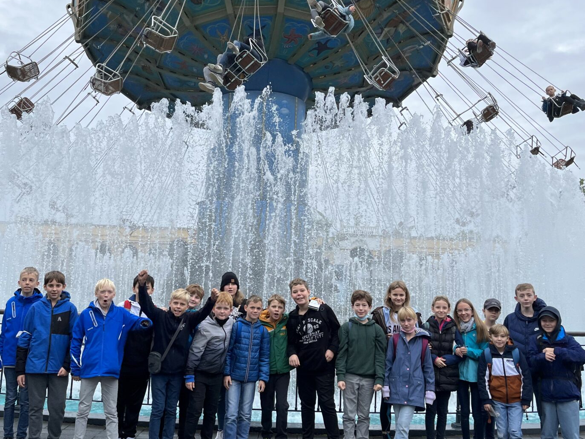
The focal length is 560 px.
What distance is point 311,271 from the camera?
11699mm

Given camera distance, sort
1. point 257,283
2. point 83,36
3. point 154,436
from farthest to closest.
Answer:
point 83,36 → point 257,283 → point 154,436

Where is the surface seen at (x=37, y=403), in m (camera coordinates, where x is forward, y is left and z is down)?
(4.67, 2.16, 1.56)

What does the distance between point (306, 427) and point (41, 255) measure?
437 inches

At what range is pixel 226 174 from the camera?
42.4ft

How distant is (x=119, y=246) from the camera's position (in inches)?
556

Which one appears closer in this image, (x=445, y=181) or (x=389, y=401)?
(x=389, y=401)

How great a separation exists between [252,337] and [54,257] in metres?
10.7

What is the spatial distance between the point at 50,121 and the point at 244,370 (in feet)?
37.0

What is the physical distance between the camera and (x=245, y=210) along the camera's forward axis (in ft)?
41.4

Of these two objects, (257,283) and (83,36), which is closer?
(257,283)

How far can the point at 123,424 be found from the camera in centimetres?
484

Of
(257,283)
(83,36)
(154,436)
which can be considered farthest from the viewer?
(83,36)

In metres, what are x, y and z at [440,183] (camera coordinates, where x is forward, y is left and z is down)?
(13.09, -3.42, -0.84)

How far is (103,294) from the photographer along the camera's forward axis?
15.4ft

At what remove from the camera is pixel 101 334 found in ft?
15.2

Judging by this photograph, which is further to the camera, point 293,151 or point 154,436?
point 293,151

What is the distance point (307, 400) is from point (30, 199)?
11.7 metres

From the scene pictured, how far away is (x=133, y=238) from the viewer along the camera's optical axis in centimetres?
1438

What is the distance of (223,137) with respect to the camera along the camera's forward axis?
1330 cm

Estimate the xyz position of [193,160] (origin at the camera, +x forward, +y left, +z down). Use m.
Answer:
(13.19, 2.37, -1.41)

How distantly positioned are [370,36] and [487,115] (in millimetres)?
3373

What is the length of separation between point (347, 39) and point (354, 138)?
2.57 metres
